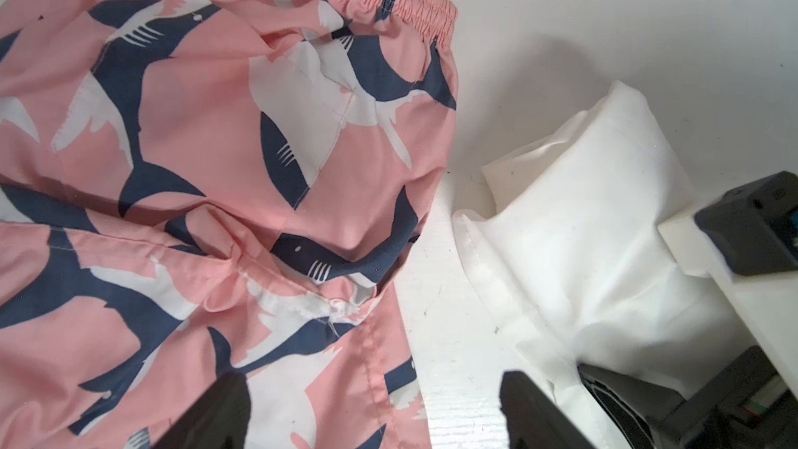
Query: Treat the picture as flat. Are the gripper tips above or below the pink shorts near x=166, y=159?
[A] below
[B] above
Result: [A]
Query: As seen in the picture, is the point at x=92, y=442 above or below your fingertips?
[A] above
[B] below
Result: [B]
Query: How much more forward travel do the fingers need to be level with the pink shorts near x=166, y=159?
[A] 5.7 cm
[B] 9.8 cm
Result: [B]
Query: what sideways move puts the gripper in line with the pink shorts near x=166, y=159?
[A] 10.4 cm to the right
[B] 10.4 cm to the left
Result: [B]
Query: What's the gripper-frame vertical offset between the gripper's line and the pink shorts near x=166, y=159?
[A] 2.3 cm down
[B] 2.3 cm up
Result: [B]
